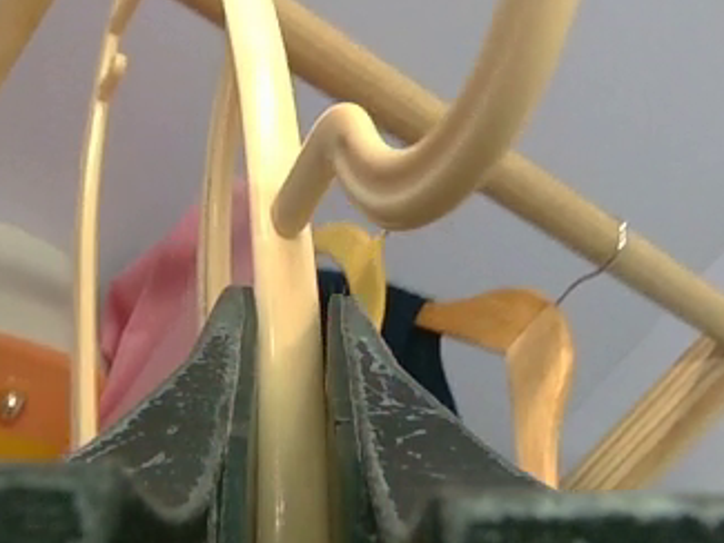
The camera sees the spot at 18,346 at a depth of 61.1 centimeters.
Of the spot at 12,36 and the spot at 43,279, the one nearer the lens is the spot at 12,36.
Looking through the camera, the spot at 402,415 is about 9.9 centimeters away.
